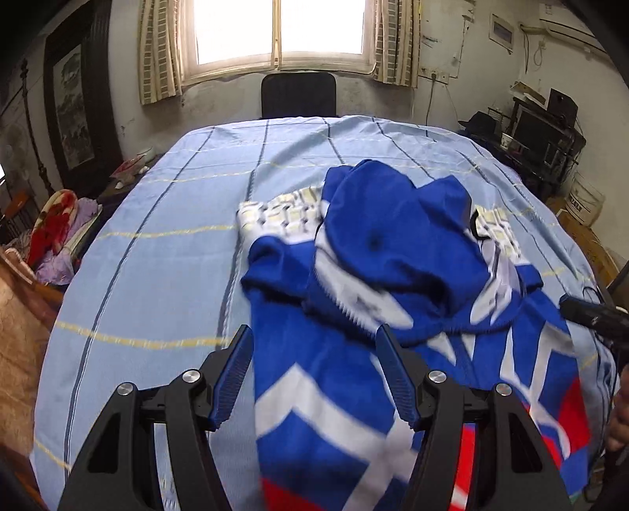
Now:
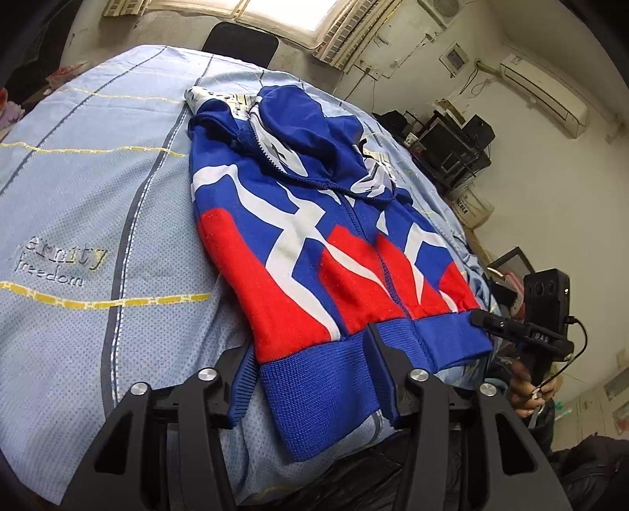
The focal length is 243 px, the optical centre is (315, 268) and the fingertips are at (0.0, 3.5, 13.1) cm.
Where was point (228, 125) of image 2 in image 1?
[289, 284]
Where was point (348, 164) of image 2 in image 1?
[464, 291]
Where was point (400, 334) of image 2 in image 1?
out of view
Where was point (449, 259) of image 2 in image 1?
[576, 373]
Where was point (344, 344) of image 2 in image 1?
out of view
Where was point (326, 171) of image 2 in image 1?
[436, 310]
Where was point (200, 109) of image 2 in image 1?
[250, 256]
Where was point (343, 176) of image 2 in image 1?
[459, 308]
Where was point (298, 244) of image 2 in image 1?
[384, 482]
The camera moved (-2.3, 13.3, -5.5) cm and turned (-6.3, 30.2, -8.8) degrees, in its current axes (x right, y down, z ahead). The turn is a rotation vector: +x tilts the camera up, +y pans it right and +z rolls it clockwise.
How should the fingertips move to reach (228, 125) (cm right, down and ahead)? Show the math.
Same point in image 1: (289, 284)
Lens distortion: too large to triangulate
Depth by eye ≈ 21.1 cm
Right of the camera ≈ -9.1 cm
Down from the camera ≈ -14.9 cm
From the fingertips = (right, down, depth) - fingertips = (-9.1, -14.9, 21.1) - (0.0, 3.5, 13.1) = (-9.1, -18.4, 8.0) cm
If I closed now, would that point be between the fingertips? no
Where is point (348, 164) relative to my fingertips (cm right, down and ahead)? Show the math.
Same point in image 1: (464, 291)
Lens distortion: too large to triangulate
Depth by eye ≈ 27.1 cm
Right of the camera ≈ 4.0 cm
Down from the camera ≈ -12.5 cm
From the fingertips = (right, down, depth) - fingertips = (4.0, -12.5, 27.1) - (0.0, 3.5, 13.1) = (4.0, -16.0, 14.0) cm
If I closed now, would that point be between the fingertips? no
